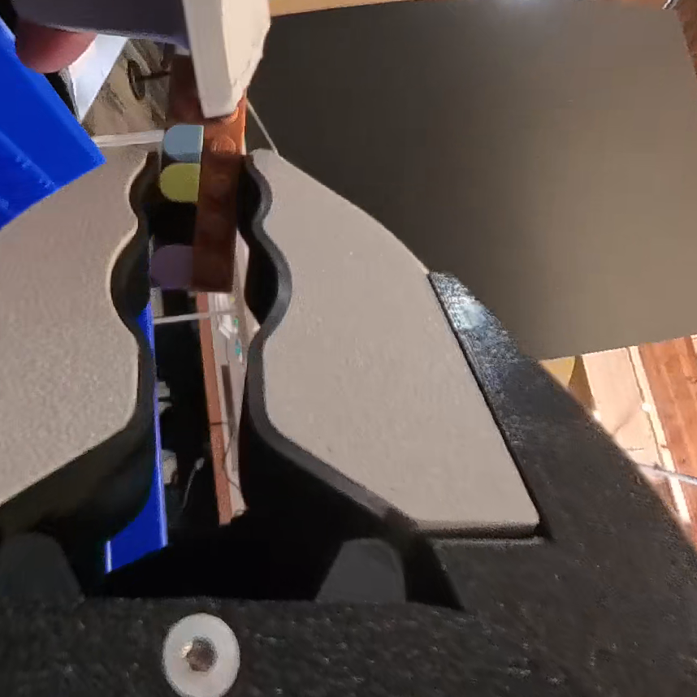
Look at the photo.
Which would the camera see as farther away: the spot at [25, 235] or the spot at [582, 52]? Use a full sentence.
As for the spot at [25, 235] and the spot at [582, 52], the farther away is the spot at [582, 52].
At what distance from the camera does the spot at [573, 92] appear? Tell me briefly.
The scene depth at the spot at [573, 92] is 0.555 meters.
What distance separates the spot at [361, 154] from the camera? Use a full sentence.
The picture puts the spot at [361, 154] at a depth of 0.488 meters.
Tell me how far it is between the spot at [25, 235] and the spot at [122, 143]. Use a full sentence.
As the crow flies, the spot at [25, 235] to the spot at [122, 143] is 0.420 meters.
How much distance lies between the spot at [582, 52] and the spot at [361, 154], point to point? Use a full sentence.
The spot at [582, 52] and the spot at [361, 154] are 0.222 meters apart.
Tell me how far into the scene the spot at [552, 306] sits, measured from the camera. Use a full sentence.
The z-distance from the camera to the spot at [552, 306] is 0.531 meters.
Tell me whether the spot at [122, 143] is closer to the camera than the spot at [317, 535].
No.
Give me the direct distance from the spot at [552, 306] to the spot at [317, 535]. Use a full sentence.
A string stretched from the spot at [552, 306] to the spot at [317, 535] would measure 0.480 meters.
